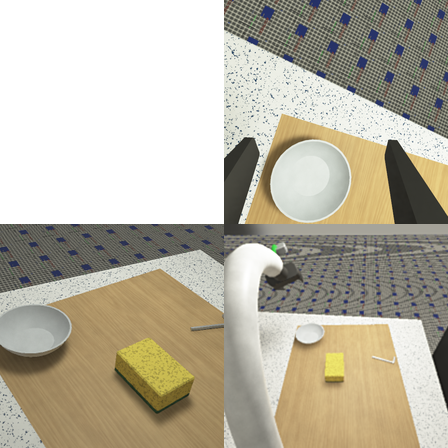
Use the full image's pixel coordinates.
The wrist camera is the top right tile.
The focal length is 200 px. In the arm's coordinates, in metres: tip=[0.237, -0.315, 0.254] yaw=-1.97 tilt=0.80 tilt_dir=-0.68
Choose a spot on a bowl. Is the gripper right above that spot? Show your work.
Bowl: at (310, 180)
Where the gripper would land if lowered straight down: (295, 133)
Gap right in the picture ≈ 0.029 m
Gap up in the picture ≈ -0.079 m
Picture right, in the arm's axes = (cos(yaw), sin(yaw)) = (cos(-1.97), sin(-1.97)) = (-0.389, -0.921)
Picture up, in the arm's axes = (-sin(yaw), cos(yaw)) = (0.921, -0.389)
Move = gap right * picture right + gap up * picture up = 0.029 * (-0.389, -0.921) + (-0.079) * (0.921, -0.389) = (-0.084, 0.004) m
New position = tip + move = (0.237, -0.315) + (-0.084, 0.004) = (0.153, -0.311) m
Distance to move = sqrt((-0.084)^2 + 0.004^2) = 0.084 m
Lined up (within 0.02 m)? 0.084 >= 0.02, so no
